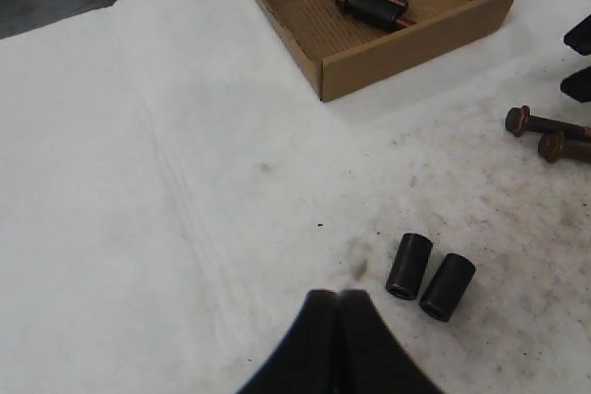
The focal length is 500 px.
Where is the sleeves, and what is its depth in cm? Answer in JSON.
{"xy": [412, 265], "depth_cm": 27.4}
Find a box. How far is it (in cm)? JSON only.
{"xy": [423, 47], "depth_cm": 34.9}
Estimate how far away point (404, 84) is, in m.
0.36
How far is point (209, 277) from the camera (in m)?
0.29
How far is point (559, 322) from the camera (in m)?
0.27
